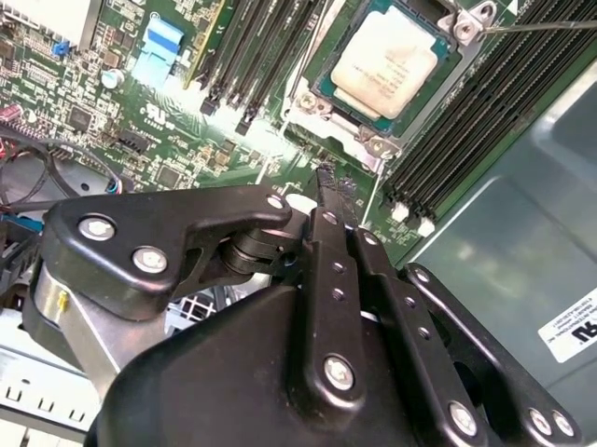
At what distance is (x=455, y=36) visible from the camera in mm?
179

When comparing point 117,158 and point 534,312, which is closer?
point 534,312

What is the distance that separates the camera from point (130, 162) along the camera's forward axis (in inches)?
8.95

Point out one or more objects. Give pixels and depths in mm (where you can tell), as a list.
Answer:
- cpu cover [358,130]: 206 mm
- thin metal locking lever [546,27]

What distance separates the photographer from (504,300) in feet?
0.564

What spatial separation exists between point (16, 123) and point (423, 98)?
23.3 cm

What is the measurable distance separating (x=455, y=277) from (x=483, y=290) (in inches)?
0.90

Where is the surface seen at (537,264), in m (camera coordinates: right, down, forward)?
(0.108, 0.019, 0.165)

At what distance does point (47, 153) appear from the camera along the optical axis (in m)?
0.217

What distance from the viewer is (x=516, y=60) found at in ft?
0.616

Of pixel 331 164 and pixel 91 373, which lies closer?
pixel 91 373

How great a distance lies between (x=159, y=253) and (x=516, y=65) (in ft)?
0.661

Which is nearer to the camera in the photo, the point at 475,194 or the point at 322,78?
the point at 322,78

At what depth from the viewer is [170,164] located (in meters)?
0.227

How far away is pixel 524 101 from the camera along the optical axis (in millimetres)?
198

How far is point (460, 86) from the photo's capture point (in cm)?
19.6

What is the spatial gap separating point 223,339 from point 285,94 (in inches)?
6.41

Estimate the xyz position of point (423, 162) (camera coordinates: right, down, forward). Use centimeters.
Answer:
(7.4, -3.5, 21.8)
